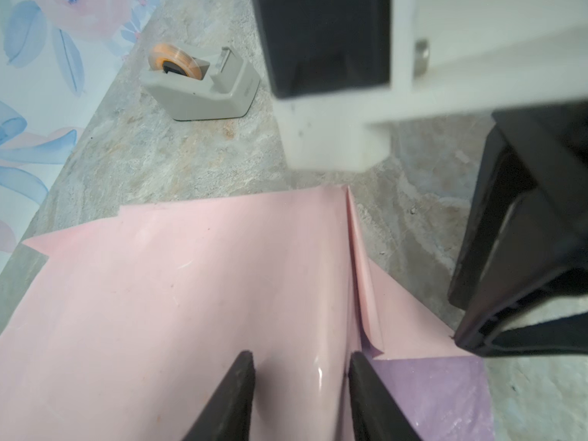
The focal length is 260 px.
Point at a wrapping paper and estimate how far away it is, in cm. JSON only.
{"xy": [165, 286], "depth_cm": 12.9}
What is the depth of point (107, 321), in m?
0.137
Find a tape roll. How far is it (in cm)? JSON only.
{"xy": [165, 53], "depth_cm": 24.8}
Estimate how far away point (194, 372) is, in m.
0.101
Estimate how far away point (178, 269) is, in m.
0.130
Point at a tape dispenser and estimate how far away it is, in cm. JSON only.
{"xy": [203, 82], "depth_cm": 25.1}
